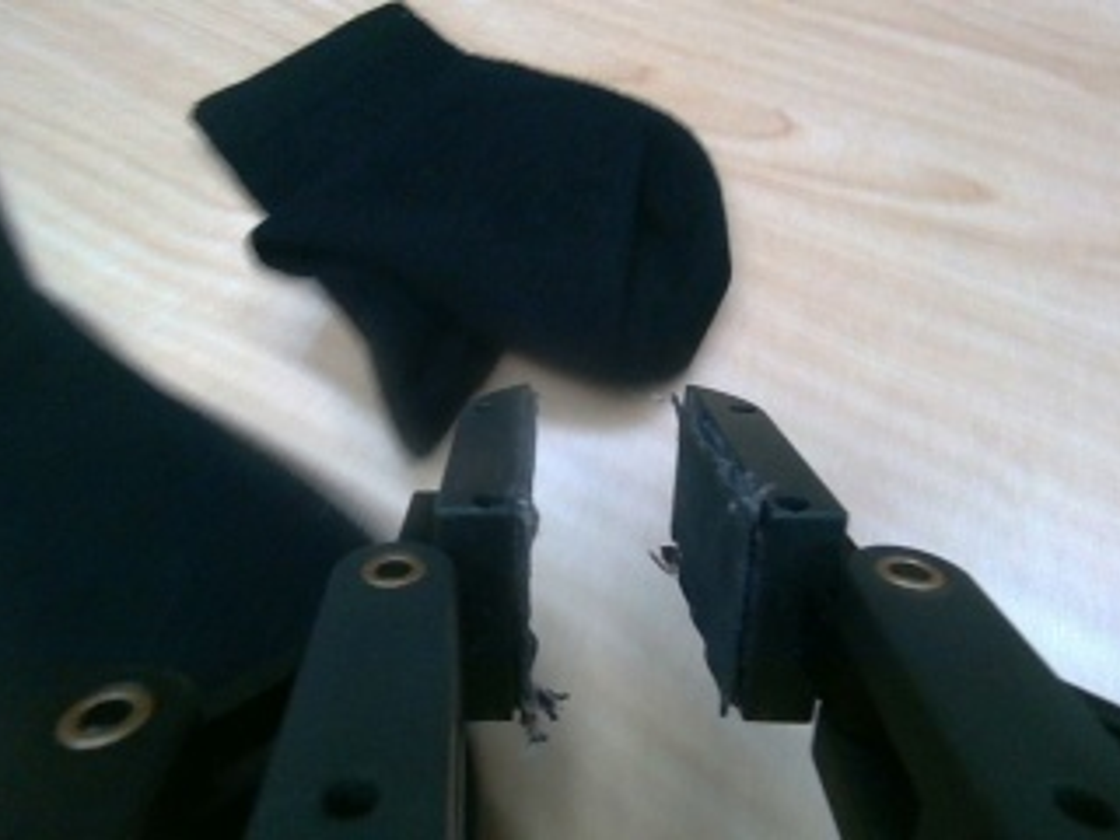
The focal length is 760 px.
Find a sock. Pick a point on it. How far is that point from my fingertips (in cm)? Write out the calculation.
Where the fingertips would meet: pixel (591, 463), depth ≈ 11.2 cm
Sock: pixel (463, 180), depth ≈ 18.3 cm
Forward = object depth - fingertip depth = 18.3 - 11.2 = 7.1 cm
Right of the fingertips ≈ -2.5 cm
Down from the fingertips ≈ -6.4 cm
Distance = sqrt(forward^2 + right^2 + down^2) = sqrt(7.1^2 + (-2.5)^2 + (-6.4)^2) = 9.9 cm
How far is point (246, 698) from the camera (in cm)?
6.3
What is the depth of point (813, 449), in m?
0.155
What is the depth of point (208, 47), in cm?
22.8
